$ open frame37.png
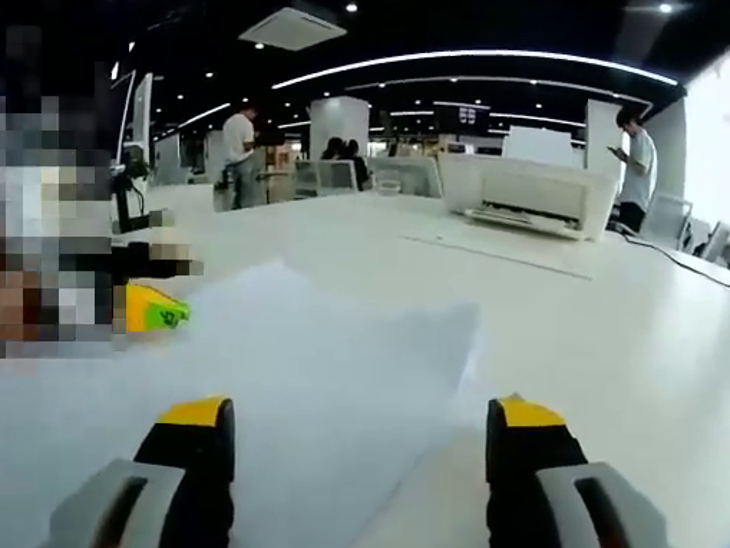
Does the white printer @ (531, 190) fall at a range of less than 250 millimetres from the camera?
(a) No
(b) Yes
a
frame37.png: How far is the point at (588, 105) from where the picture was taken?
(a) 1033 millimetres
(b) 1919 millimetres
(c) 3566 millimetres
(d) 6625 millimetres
c
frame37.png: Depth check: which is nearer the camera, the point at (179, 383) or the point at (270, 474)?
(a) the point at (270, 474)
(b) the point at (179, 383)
a
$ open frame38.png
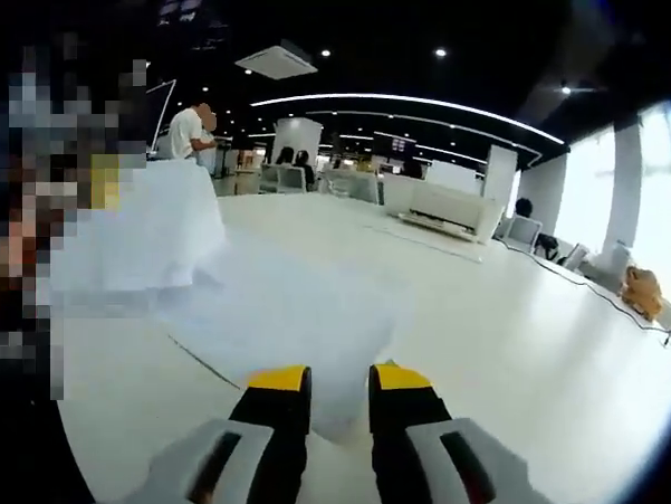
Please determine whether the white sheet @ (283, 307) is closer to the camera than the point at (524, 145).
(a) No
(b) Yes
b
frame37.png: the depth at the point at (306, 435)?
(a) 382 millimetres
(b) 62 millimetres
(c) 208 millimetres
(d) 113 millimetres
d
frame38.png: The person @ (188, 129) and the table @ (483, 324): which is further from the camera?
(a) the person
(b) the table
a
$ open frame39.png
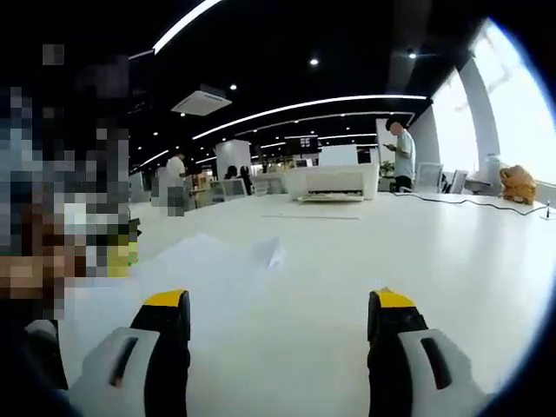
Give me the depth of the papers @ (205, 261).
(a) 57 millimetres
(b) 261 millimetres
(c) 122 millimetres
b
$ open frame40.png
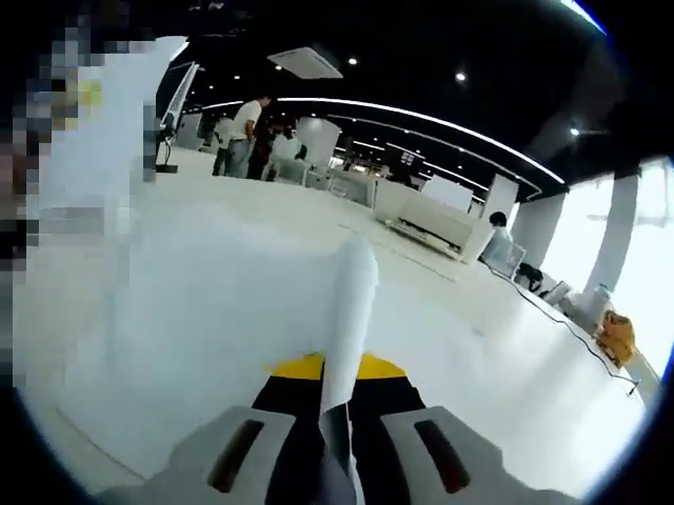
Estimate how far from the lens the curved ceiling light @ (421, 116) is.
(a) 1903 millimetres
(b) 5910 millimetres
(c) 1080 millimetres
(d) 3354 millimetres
d
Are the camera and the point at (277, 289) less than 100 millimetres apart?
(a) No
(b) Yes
a
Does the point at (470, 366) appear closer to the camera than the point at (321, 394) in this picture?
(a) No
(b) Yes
a
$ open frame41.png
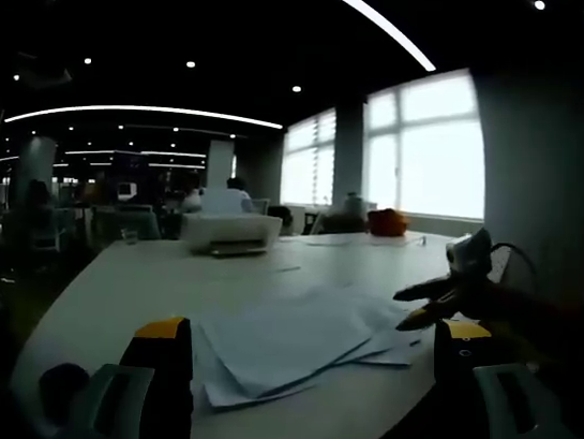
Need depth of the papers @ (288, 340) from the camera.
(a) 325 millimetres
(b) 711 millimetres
a
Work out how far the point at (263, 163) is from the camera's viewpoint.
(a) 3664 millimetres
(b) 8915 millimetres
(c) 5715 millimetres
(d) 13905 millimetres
c
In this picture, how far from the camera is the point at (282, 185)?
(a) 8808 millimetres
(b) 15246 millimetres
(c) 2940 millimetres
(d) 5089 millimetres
d
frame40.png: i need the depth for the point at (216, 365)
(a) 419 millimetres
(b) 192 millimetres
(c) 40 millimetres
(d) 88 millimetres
d
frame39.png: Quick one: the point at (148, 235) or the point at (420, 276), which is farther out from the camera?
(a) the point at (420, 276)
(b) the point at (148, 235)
b
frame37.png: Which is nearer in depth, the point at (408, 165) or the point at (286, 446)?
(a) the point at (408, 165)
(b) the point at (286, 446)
b
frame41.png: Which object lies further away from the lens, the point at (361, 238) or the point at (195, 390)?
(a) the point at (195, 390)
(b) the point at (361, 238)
b
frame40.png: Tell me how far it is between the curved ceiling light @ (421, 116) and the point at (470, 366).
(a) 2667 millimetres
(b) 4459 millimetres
b
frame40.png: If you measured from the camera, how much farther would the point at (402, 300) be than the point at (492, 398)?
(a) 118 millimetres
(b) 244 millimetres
a
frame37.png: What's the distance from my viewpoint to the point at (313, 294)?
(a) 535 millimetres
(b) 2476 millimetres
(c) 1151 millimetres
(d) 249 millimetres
d
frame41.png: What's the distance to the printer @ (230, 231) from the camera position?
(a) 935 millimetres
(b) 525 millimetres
a
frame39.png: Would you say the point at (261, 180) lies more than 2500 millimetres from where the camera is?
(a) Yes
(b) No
b
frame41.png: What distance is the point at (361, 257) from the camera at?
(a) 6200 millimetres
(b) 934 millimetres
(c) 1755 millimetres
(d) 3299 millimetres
b
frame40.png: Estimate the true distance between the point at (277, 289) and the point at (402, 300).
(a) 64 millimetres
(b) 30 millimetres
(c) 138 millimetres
c
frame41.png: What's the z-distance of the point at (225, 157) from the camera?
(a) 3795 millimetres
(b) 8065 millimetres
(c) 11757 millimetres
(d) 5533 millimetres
d
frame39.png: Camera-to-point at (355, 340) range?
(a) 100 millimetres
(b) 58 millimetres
a
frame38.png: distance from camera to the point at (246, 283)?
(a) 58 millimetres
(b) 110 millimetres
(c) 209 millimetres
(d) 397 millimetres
c
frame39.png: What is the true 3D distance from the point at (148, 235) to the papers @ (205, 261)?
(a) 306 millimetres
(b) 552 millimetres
a
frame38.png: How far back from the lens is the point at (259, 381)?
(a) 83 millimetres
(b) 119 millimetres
a
